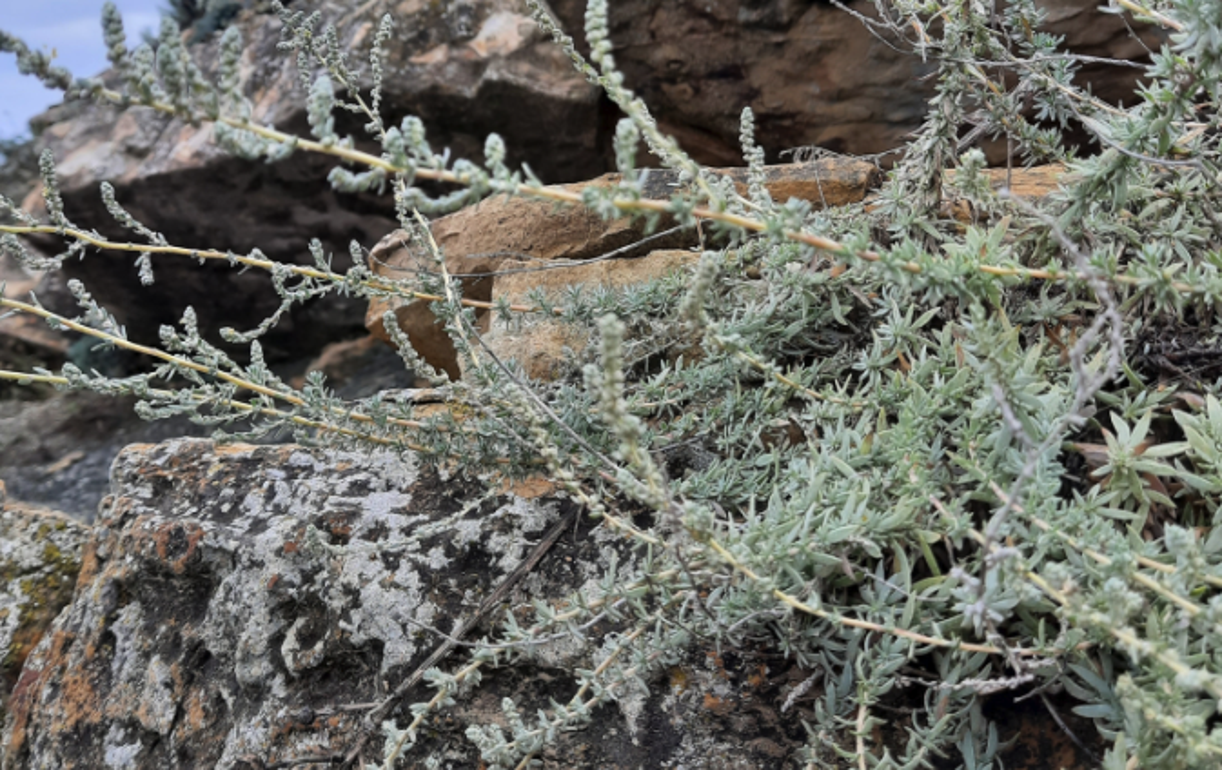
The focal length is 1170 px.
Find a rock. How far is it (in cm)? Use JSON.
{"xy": [565, 238], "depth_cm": 66.3}
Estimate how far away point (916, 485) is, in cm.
39.0
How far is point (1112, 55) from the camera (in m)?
0.897
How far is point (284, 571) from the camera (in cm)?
48.4
